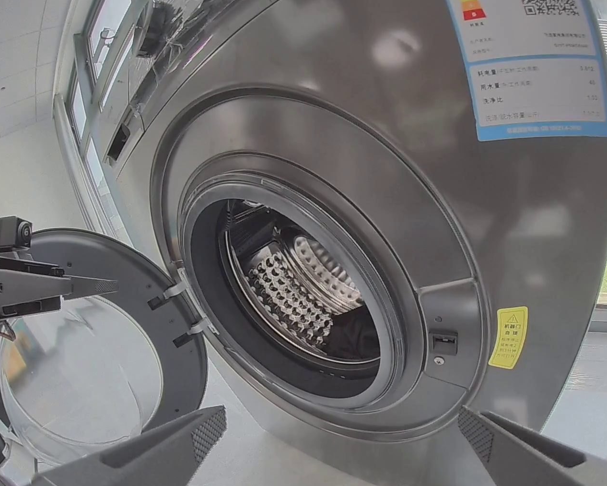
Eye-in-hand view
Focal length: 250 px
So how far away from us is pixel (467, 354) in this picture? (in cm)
14.4 cm
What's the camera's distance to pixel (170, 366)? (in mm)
367 mm
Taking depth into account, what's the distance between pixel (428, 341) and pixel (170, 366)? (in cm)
40.4 cm
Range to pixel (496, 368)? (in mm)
130 mm
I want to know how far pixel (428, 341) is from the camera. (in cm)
16.5 cm
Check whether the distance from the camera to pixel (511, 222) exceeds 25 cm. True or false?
false
